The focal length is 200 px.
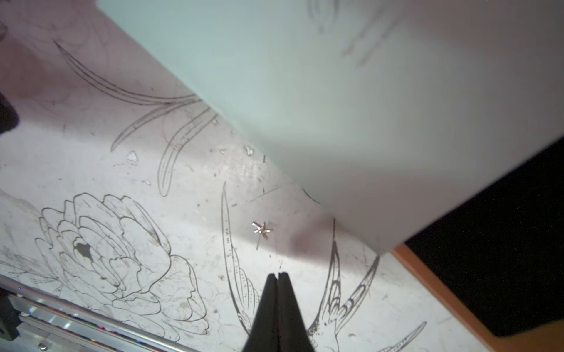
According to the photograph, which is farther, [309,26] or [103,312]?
[103,312]

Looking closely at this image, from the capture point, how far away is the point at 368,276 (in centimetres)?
10.4

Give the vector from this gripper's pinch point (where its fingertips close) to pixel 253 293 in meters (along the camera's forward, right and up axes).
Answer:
(0.031, -0.015, -0.022)

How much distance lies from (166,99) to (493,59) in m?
0.104

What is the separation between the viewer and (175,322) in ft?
0.512

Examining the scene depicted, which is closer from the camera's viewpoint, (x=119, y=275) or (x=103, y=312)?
(x=119, y=275)

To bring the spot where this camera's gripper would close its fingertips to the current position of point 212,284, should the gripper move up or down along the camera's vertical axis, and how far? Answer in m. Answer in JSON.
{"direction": "down", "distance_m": 0.019}

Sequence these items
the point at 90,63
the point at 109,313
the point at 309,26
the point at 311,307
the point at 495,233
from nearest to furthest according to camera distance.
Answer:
the point at 309,26, the point at 495,233, the point at 90,63, the point at 311,307, the point at 109,313

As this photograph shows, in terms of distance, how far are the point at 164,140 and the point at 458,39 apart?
0.107 metres

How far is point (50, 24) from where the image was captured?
0.086 m

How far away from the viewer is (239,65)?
0.043 m

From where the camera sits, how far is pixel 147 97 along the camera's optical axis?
90 mm

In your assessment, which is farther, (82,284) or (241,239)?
(82,284)

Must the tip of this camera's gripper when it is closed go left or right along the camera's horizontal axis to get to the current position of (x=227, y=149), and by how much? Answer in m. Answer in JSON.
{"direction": "left", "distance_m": 0.024}

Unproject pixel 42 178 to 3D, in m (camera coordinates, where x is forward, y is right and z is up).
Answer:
(0.123, -0.146, -0.004)

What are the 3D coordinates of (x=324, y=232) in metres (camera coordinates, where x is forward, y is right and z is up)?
(0.099, 0.024, -0.028)

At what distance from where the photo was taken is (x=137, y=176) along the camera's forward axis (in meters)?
0.108

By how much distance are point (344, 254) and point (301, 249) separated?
22 millimetres

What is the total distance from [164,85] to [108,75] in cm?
2.8

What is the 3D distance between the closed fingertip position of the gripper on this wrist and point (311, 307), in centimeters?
4.2

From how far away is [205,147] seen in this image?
94 mm

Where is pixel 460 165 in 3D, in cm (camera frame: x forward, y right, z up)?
(4.3, 4.0, 0.1)

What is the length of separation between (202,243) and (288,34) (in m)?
0.112

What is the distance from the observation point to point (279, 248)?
108mm

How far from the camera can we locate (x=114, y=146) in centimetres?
10.3

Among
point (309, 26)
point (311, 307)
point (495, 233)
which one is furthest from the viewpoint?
point (311, 307)

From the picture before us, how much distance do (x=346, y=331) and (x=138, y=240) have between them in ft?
0.467
